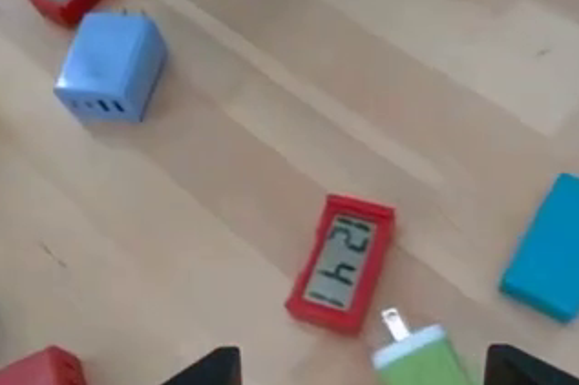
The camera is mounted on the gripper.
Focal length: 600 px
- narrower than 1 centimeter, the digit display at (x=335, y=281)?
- No.
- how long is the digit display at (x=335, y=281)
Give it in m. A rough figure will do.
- 0.05 meters, roughly.
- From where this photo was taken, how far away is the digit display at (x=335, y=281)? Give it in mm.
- I'd estimate 276 millimeters.
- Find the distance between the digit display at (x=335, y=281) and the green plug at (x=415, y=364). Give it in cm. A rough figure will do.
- 6 centimeters or so.
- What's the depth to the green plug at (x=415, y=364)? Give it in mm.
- 235 millimeters, roughly.
